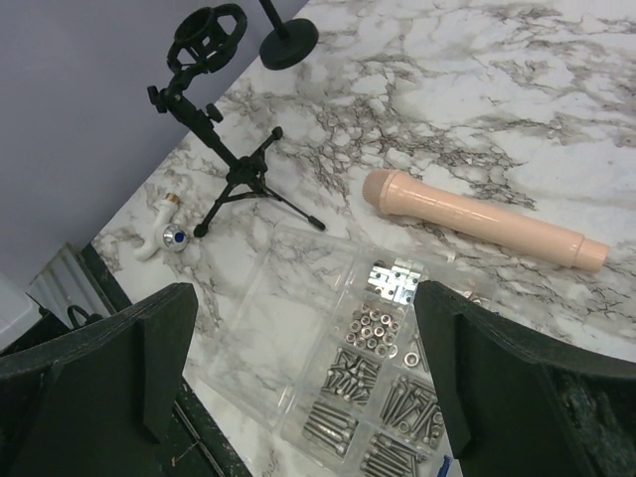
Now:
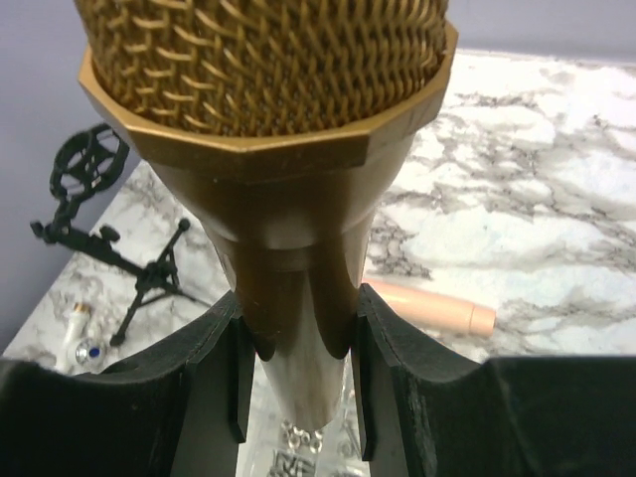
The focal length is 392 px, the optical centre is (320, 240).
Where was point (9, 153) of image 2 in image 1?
[129, 44]
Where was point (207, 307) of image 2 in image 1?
[290, 211]
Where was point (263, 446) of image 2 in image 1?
[327, 344]
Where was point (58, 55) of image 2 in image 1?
out of view
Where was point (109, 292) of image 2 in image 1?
[198, 189]
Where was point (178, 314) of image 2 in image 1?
[260, 215]
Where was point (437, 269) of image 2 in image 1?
[544, 200]
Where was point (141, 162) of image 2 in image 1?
[243, 73]
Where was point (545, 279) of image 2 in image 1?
out of view
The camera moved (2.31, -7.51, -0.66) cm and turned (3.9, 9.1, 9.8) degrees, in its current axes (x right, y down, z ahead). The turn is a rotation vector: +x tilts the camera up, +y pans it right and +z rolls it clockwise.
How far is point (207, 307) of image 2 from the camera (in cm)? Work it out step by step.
In image 1: (290, 211)
Lens distortion: small
Corrected for the turn = (290, 211) rotated by (-3.9, -9.1, -9.8) degrees = (224, 248)
Parallax in y = 248 - 307 = -59 px
Pixels from centre = 248 - 240 = 8 px
Depth = (focal length × move down - pixels from centre × move ahead) / parallax = (392 × (-7.51) - 8 × (-0.66)) / (-59) = (-2943.92 - (-5.28)) / (-59) = -2938.64 / (-59) = 49.8 cm
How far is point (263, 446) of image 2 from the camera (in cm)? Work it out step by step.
In image 1: (327, 344)
Lens distortion: small
Corrected for the turn = (327, 344) rotated by (-3.9, -9.1, -9.8) degrees = (285, 376)
Parallax in y = 376 - 446 = -70 px
Pixels from centre = 376 - 240 = 136 px
Depth = (focal length × move down - pixels from centre × move ahead) / parallax = (392 × (-7.51) - 136 × (-0.66)) / (-70) = (-2943.92 - (-89.76)) / (-70) = -2854.16 / (-70) = 40.8 cm
